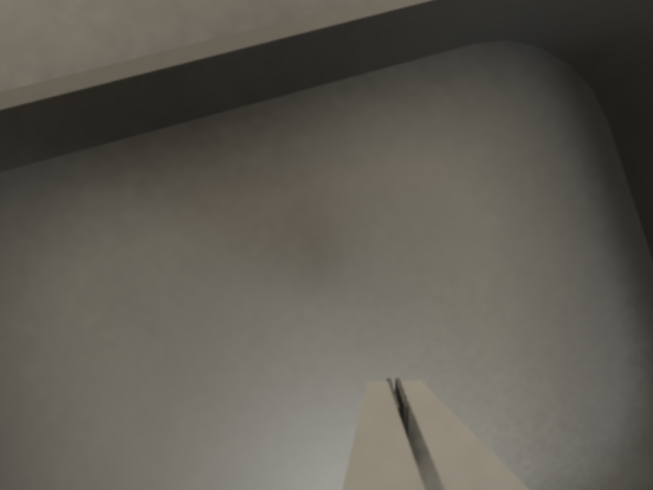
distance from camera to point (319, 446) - 0.180 m
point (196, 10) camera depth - 0.181 m
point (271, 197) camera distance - 0.180 m
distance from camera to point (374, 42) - 0.156 m
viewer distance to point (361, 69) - 0.179 m
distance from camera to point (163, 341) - 0.173 m
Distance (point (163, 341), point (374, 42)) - 0.131 m
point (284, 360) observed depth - 0.179 m
